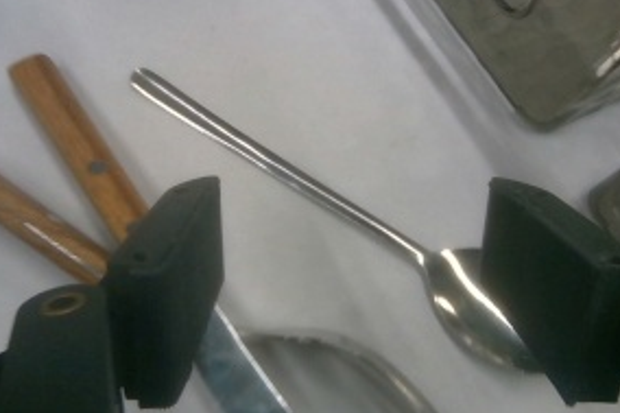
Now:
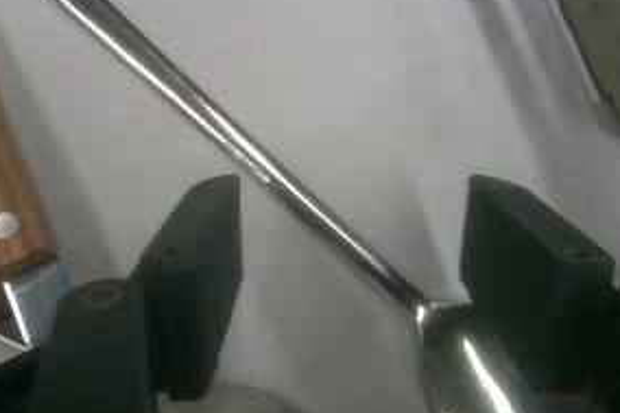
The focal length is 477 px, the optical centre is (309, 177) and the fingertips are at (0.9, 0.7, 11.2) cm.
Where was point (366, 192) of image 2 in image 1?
[372, 189]
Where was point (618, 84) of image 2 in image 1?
[524, 99]
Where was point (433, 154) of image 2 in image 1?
[412, 158]
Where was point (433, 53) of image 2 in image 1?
[398, 96]
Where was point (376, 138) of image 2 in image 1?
[372, 153]
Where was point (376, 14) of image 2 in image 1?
[356, 75]
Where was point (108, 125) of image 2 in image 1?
[185, 167]
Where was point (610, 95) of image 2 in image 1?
[520, 106]
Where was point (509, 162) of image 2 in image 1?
[464, 158]
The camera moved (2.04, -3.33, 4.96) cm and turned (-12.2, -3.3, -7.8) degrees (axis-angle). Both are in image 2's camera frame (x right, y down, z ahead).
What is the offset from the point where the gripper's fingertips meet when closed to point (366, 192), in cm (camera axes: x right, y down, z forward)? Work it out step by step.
In image 1: (372, 189)
Lens distortion: small
With the camera's turn undone = (372, 189) rotated by (12.2, 3.3, 7.8) degrees = (406, 97)
Parallax in y = 97 - 192 = -95 px
Pixels from centre = 97 - 177 = -80 px
Depth = (focal length · move down - pixels from centre · move ahead) / parallax = (477 · (-3.33) - (-80) · 4.96) / (-95) = (-1588.41 - (-396.8)) / (-95) = -1191.61 / (-95) = 12.5 cm
Right of the camera = (x - centre x) · depth / focal length = (366 - 309) · 12.5 / 477 = 1.5 cm
Down from the camera = (y - centre y) · depth / focal length = (192 - 177) · 12.5 / 477 = 0.4 cm
Offset = (right, down, depth) - fingertips = (1.5, 0.4, 12.5) - (0.9, 0.7, 11.2) = (0.6, -0.3, 1.3) cm
Would the fingertips close on that exact spot? maybe
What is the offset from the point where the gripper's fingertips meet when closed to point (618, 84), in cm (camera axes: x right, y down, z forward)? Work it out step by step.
In image 1: (524, 99)
Lens distortion: small
With the camera's turn undone = (524, 99) rotated by (12.2, 3.3, 7.8) degrees = (588, 21)
Parallax in y = 21 - 84 = -63 px
Pixels from centre = 21 - 177 = -156 px
Depth = (focal length · move down - pixels from centre · move ahead) / parallax = (477 · (-3.33) - (-156) · 4.96) / (-63) = (-1588.41 - (-773.76)) / (-63) = -814.65 / (-63) = 12.9 cm
Right of the camera = (x - centre x) · depth / focal length = (618 - 309) · 12.9 / 477 = 8.4 cm
Down from the camera = (y - centre y) · depth / focal length = (84 - 177) · 12.9 / 477 = -2.5 cm
Offset = (right, down, depth) - fingertips = (8.4, -2.5, 12.9) - (0.9, 0.7, 11.2) = (7.5, -3.2, 1.7) cm
Would the fingertips close on that exact spot? no
